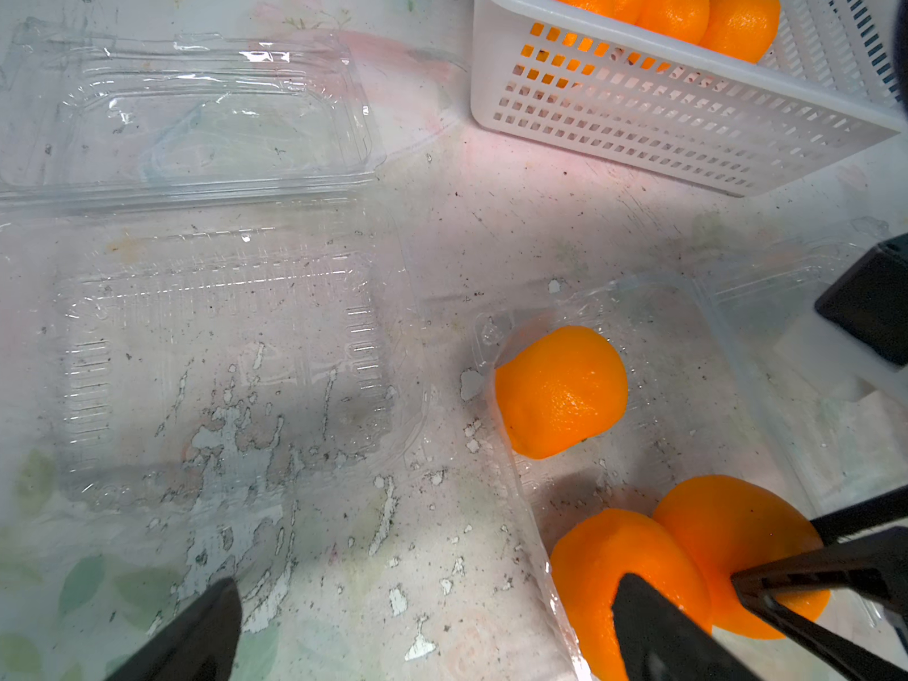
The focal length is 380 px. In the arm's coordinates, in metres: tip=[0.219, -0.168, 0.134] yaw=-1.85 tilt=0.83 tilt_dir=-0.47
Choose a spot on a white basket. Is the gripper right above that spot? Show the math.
White basket: at (585, 83)
Where the gripper would land: (379, 540)
Gap right in the picture ≈ 0.125 m
Gap up in the picture ≈ 0.276 m
Picture right, in the arm's axes = (cos(yaw), sin(yaw)) = (cos(-1.85), sin(-1.85)) = (-0.276, -0.961)
Picture up, in the arm's axes = (-sin(yaw), cos(yaw)) = (0.961, -0.276)
Move = gap right × picture right + gap up × picture up = 0.125 × (-0.276, -0.961) + 0.276 × (0.961, -0.276) = (0.231, -0.196) m
Target = tip + move = (0.219, -0.168) + (0.231, -0.196) = (0.450, -0.364) m
Length of the move = √(0.231² + (-0.196)²) = 0.303 m
Lined up (within 0.02 m)? 0.303 ≥ 0.02, so no
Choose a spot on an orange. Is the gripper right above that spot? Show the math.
Orange: at (562, 386)
Where the gripper would land: (379, 540)
Gap right in the picture ≈ 0.081 m
Gap up in the picture ≈ 0.069 m
Picture right, in the arm's axes = (cos(yaw), sin(yaw)) = (cos(-1.85), sin(-1.85)) = (-0.276, -0.961)
Picture up, in the arm's axes = (-sin(yaw), cos(yaw)) = (0.961, -0.276)
Move = gap right × picture right + gap up × picture up = 0.081 × (-0.276, -0.961) + 0.069 × (0.961, -0.276) = (0.044, -0.097) m
Target = tip + move = (0.219, -0.168) + (0.044, -0.097) = (0.263, -0.265) m
Length of the move = √(0.044² + (-0.097)²) = 0.107 m
Lined up (within 0.02 m)? 0.107 ≥ 0.02, so no
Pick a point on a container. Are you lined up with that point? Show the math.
Container: at (721, 412)
Where the gripper would land: (379, 540)
Gap right in the picture ≈ 0.246 m
Gap up in the picture ≈ 0.077 m
Picture right, in the arm's axes = (cos(yaw), sin(yaw)) = (cos(-1.85), sin(-1.85)) = (-0.276, -0.961)
Picture up, in the arm's axes = (-sin(yaw), cos(yaw)) = (0.961, -0.276)
Move = gap right × picture right + gap up × picture up = 0.246 × (-0.276, -0.961) + 0.077 × (0.961, -0.276) = (0.006, -0.258) m
Target = tip + move = (0.219, -0.168) + (0.006, -0.258) = (0.225, -0.426) m
Length of the move = √(0.006² + (-0.258)²) = 0.258 m
Lined up (within 0.02 m)? 0.258 ≥ 0.02, so no
